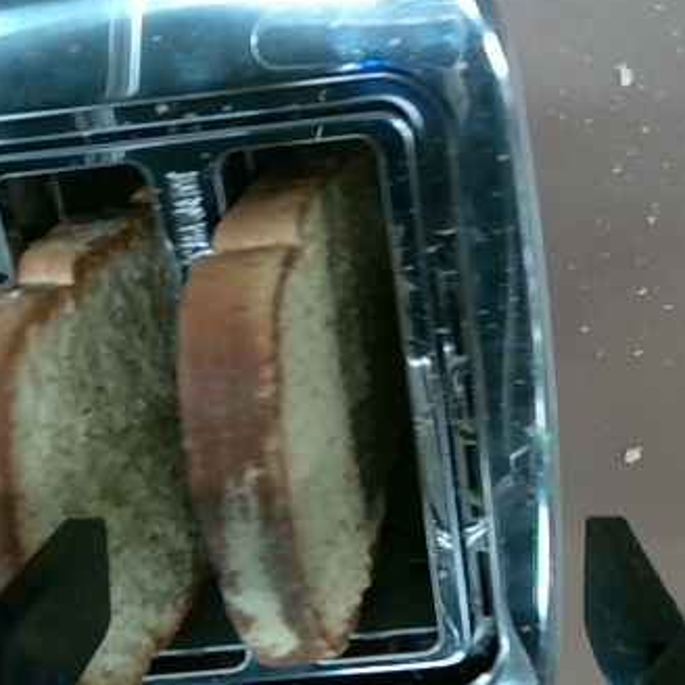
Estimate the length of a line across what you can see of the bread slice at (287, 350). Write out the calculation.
Real size ≈ 10.5 cm
Edge pixels: (264, 175), (327, 655)
Size in pixels = √((327 − 264)² + (655 − 175)²) = 484 px
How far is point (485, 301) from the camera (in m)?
0.18
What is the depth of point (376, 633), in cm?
21.6
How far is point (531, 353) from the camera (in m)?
0.19
